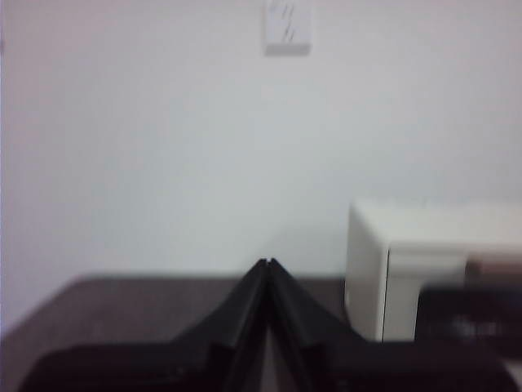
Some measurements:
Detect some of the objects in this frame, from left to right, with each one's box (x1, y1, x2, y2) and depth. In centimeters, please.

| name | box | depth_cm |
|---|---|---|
| white wall socket | [265, 0, 312, 55] | 67.8 |
| white cabinet | [345, 203, 522, 341] | 36.4 |

